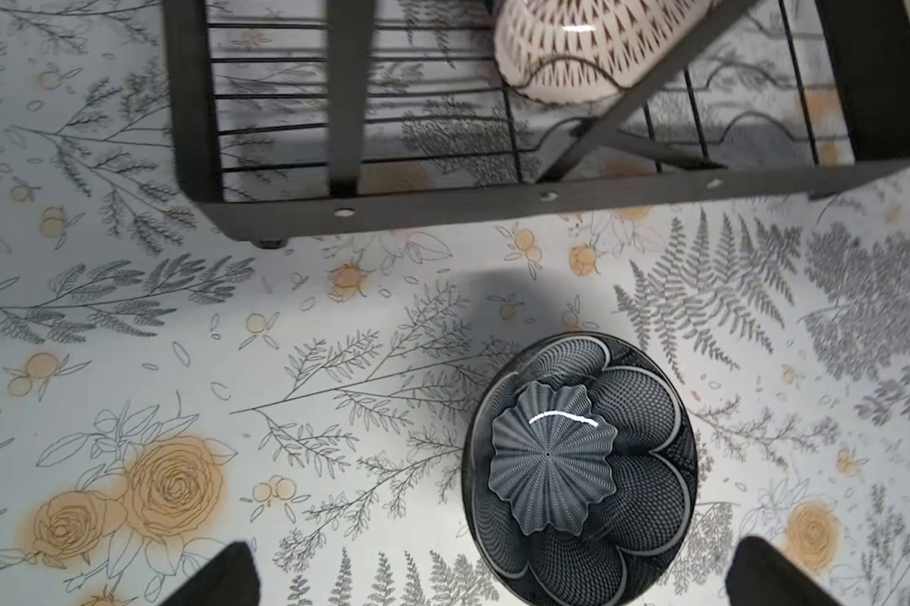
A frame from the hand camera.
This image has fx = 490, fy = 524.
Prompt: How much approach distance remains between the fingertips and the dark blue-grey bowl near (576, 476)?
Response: 12.5 centimetres

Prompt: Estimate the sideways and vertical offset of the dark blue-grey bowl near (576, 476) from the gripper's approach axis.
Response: right: 4.6 centimetres; down: 11.4 centimetres

